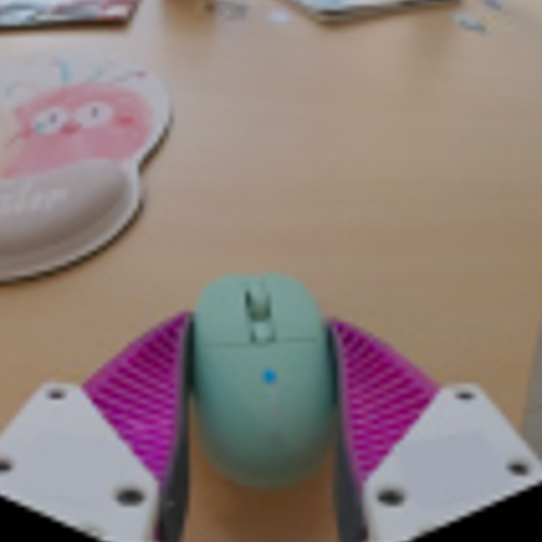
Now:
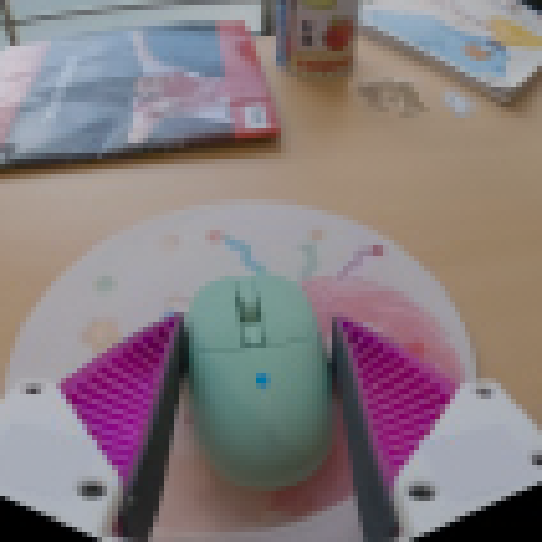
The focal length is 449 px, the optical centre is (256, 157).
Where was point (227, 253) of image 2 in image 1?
[55, 68]
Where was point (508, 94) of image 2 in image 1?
[325, 15]
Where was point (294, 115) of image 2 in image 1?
[147, 14]
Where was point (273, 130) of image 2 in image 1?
[124, 18]
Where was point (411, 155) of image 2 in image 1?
[210, 39]
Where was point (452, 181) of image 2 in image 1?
[230, 54]
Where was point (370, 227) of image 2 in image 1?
[148, 67]
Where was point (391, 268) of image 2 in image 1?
[141, 83]
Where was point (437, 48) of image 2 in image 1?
out of view
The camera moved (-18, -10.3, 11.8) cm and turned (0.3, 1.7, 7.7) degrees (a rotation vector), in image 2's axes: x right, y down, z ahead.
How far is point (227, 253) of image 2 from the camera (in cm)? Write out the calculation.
Match in image 1: (55, 68)
Lens distortion: too large to triangulate
Depth by eye ≈ 23.7 cm
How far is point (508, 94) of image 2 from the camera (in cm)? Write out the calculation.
Match in image 1: (325, 15)
Lens distortion: too large to triangulate
Depth by eye ≈ 34.8 cm
